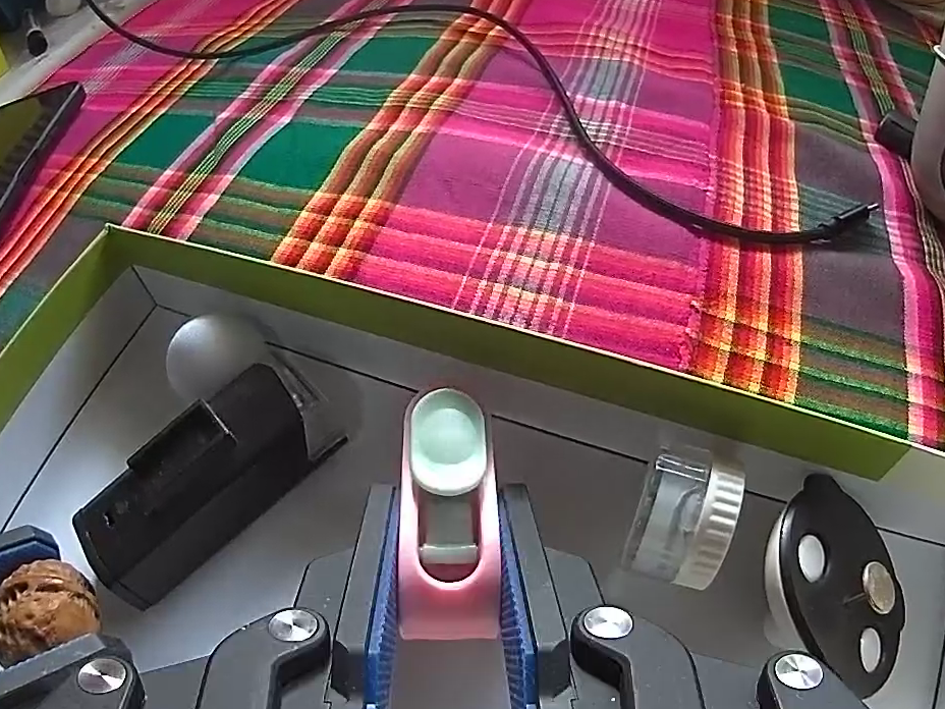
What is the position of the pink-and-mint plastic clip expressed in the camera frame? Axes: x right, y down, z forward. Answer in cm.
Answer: 0.1, 2.3, 11.3
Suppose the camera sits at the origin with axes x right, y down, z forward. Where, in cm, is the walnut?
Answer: -8.1, 5.3, 10.3
